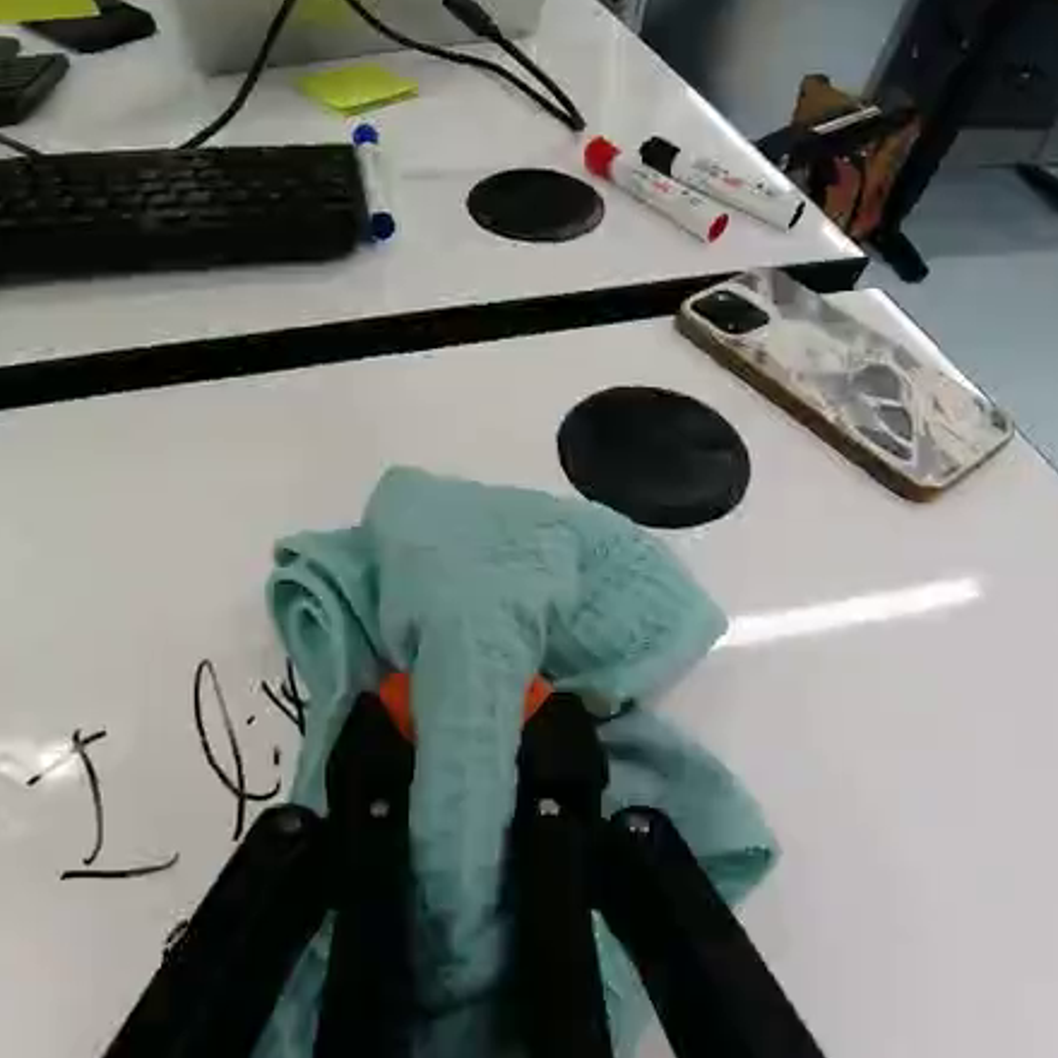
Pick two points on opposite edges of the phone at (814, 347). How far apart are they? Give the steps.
Physical size ≈ 15.8 cm
Endpoints: (724, 281), (974, 465)
Apparent size = √((974 - 724)² + (465 - 281)²) = 310 px
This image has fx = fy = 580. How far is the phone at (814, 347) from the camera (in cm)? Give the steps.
Depth = focal length · physical size / apparent size = 580 · 15.8 / 310 = 29.6 cm
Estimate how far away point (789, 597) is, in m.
0.233
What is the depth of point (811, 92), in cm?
166.8
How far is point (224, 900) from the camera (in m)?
0.107
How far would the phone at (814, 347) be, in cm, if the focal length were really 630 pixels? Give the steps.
Depth = focal length · physical size / apparent size = 630 · 15.8 / 310 = 32.1 cm
